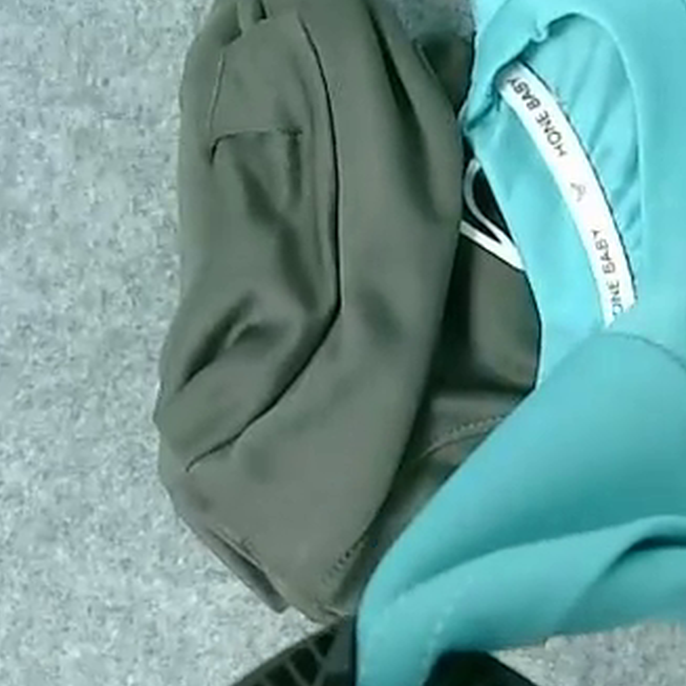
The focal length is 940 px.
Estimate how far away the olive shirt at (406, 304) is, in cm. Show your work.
True span ≈ 10.5 cm
Opposite edges: (181, 286), (539, 316)
Apparent span = √((539 − 181)² + (316 − 286)²) = 359 px
Distance from the camera = focal length × true span / apparent span = 940 × 10.5 / 359 = 27.5 cm
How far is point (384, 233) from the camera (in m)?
0.247
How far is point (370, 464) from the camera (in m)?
0.250
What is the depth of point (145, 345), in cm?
31.7
